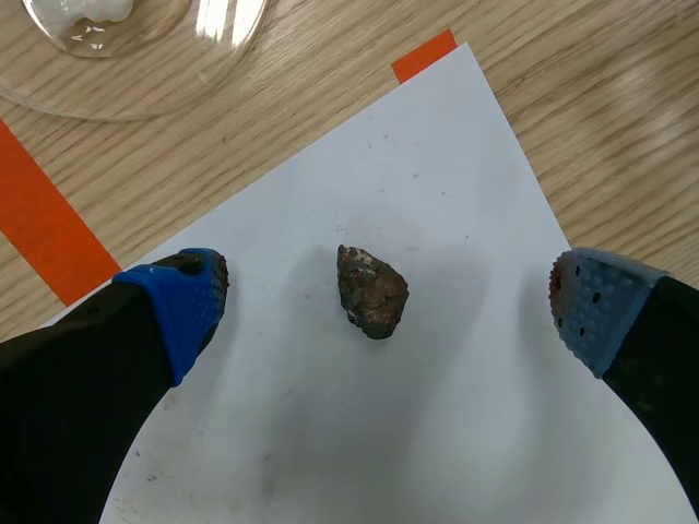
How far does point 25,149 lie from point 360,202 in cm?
9.2

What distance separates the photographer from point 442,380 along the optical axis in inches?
5.53

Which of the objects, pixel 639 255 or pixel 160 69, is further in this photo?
pixel 639 255

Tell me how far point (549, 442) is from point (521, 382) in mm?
27

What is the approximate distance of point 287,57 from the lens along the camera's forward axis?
0.382 ft

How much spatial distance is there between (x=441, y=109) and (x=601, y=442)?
128mm

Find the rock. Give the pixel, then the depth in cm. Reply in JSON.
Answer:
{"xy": [371, 290], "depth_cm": 11.1}

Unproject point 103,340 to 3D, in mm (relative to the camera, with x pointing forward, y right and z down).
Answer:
(73, -43, 12)

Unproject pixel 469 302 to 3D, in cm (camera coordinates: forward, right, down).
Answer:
(13.6, 3.7, 1.0)

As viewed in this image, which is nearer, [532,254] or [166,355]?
[166,355]

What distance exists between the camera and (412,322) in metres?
0.14

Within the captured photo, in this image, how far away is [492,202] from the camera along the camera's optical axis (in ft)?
0.43

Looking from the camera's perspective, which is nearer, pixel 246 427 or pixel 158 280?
pixel 158 280

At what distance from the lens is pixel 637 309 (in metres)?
0.08

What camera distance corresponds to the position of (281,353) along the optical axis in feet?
0.44

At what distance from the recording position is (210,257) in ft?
0.34

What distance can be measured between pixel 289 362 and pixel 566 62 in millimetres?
122

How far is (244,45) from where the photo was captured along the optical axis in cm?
11.5
